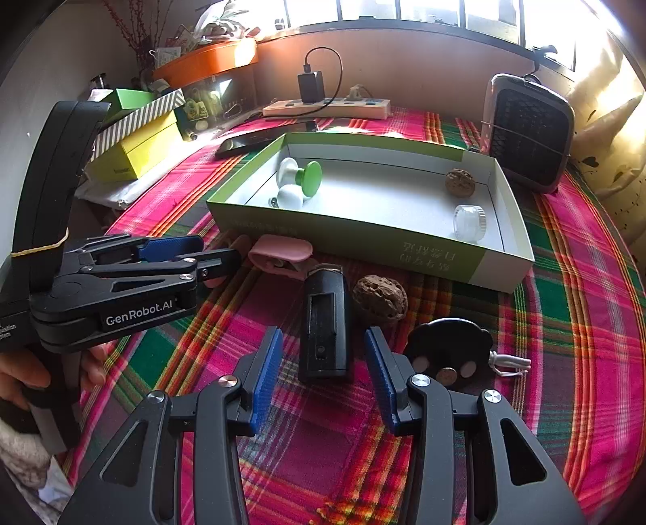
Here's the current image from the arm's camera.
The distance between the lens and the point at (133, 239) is 145mm.
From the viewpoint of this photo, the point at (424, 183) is 222mm away.
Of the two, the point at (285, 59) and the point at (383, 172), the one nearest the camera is the point at (383, 172).
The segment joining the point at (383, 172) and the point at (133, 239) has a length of 239mm.
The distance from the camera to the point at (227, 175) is 287mm.
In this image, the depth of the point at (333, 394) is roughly 117mm.
